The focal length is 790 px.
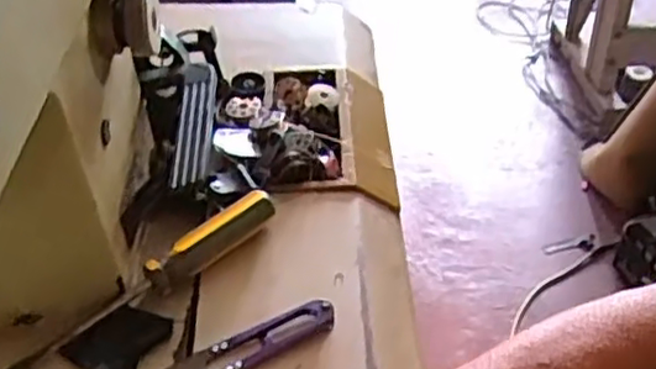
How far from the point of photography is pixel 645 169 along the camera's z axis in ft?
5.00

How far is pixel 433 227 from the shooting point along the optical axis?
1.61m

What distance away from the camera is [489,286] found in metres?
1.47

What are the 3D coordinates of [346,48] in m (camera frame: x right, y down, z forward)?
(0.017, -0.116, 0.674)

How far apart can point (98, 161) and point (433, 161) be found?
1377 mm

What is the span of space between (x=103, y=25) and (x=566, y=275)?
1.25 m

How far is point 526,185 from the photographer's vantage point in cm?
173.1

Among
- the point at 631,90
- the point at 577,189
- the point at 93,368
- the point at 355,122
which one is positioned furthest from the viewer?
the point at 631,90

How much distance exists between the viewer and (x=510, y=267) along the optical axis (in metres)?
1.52

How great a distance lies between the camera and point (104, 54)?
44.8 centimetres

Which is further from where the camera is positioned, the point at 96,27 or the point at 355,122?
the point at 355,122

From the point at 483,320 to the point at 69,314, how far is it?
3.419ft

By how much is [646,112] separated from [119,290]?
46.27 inches

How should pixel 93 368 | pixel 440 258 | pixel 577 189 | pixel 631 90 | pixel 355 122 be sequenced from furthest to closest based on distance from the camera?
pixel 631 90 > pixel 577 189 > pixel 440 258 > pixel 355 122 > pixel 93 368

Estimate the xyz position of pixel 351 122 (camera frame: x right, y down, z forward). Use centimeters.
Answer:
(1.8, -4.5, 57.9)

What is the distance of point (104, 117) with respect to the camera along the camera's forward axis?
44.4 centimetres

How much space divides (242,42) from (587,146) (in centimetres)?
132.2

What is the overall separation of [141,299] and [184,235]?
1.92 inches

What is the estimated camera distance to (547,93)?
195.7cm

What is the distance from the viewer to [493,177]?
1.76 meters

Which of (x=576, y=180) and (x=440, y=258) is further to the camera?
(x=576, y=180)

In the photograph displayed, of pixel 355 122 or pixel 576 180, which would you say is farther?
pixel 576 180

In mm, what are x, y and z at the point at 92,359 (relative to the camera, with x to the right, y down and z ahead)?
(-121, 91, 424)
